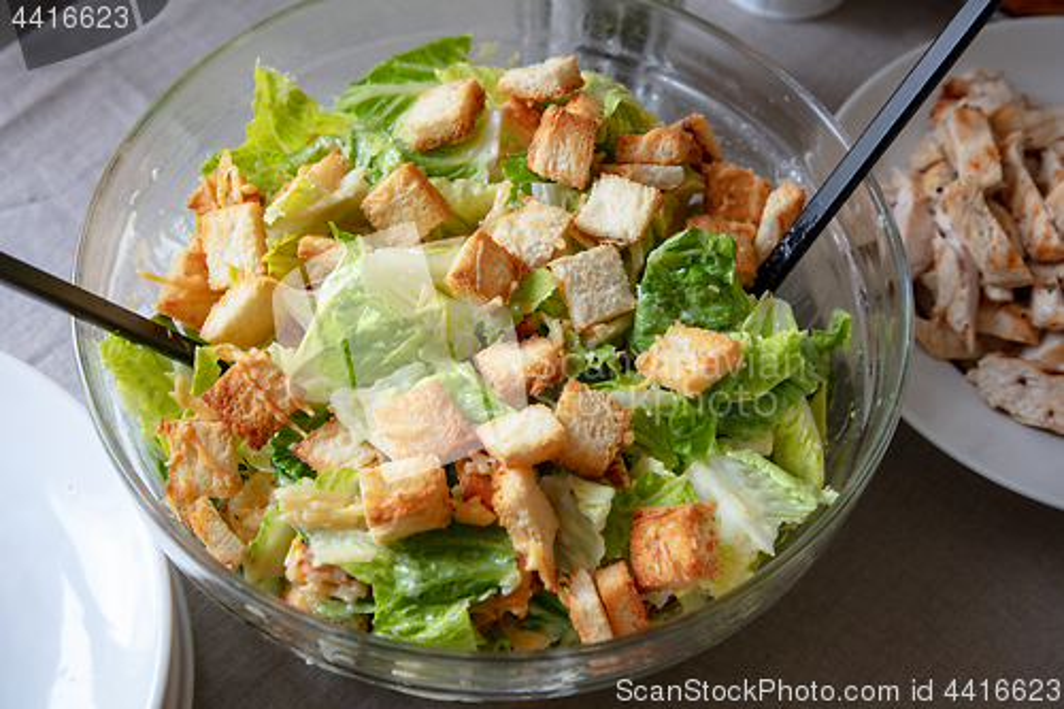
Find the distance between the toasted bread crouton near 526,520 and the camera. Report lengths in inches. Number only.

12.5

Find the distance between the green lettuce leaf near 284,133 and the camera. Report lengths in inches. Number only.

15.9

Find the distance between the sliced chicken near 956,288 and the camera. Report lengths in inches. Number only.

17.6

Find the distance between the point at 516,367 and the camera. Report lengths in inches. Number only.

13.5

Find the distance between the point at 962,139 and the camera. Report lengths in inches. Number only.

18.5

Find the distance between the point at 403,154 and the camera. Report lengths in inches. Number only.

15.7

